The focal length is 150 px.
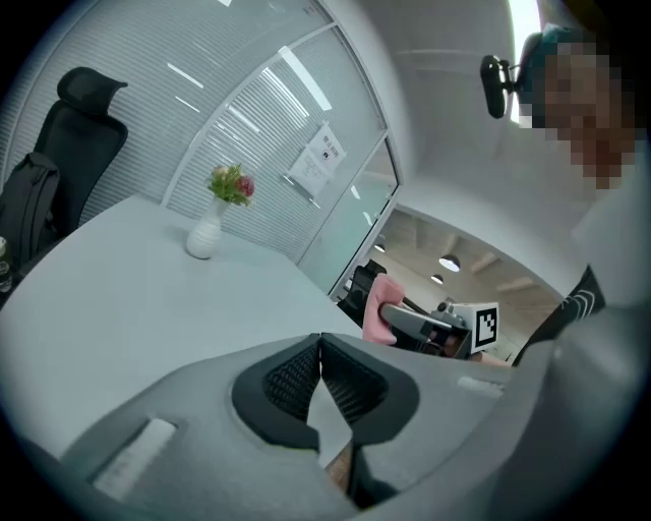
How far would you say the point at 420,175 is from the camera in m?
2.19

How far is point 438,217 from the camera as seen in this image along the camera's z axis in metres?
1.88

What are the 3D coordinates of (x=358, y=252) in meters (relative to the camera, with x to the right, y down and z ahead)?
(0.488, -0.081, 2.180)

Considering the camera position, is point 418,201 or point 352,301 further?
point 418,201

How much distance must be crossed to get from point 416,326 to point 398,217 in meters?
5.37

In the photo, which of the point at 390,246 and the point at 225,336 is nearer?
the point at 225,336

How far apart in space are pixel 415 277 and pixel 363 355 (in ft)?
19.61

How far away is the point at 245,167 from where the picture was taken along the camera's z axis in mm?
761

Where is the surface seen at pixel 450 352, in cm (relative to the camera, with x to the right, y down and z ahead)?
(17.8, 13.4, 16.1)

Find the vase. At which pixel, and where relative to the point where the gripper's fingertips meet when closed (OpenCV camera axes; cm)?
[203,238], offset (-38.6, -11.6, 29.7)

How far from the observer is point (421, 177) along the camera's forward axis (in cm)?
216.7

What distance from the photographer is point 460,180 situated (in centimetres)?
181.9

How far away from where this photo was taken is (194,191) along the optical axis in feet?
2.08

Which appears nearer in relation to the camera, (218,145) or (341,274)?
(218,145)

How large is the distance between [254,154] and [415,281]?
5.79 meters

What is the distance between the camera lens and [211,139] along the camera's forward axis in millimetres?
560

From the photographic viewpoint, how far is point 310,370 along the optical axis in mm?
87

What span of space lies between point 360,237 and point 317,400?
2.06 meters
